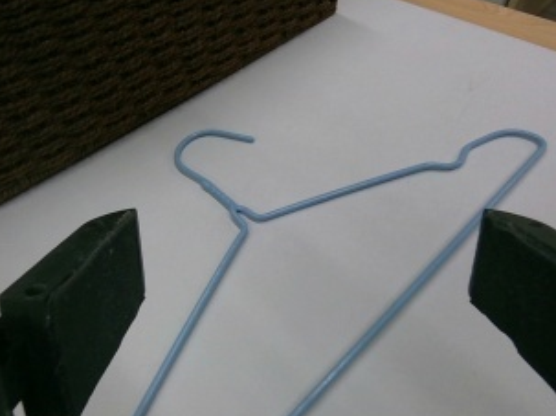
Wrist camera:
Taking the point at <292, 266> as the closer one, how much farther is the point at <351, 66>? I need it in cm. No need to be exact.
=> 12 centimeters.
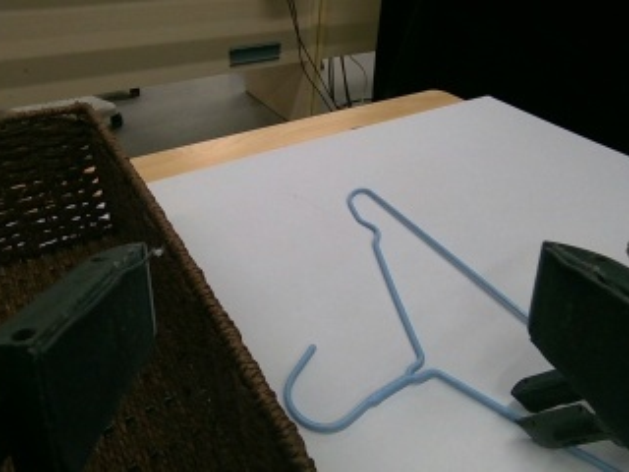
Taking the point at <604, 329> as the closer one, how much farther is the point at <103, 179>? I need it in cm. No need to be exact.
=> 25 centimeters.
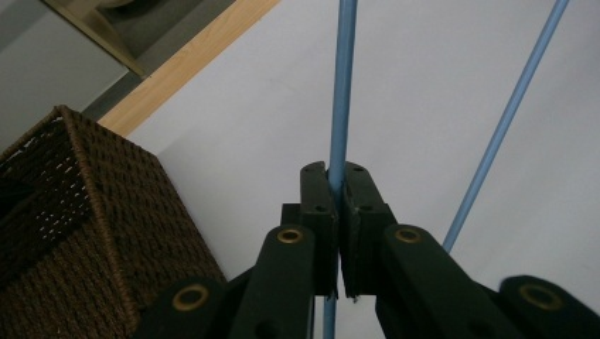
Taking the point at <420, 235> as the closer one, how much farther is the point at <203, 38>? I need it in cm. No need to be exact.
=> 39 centimeters.
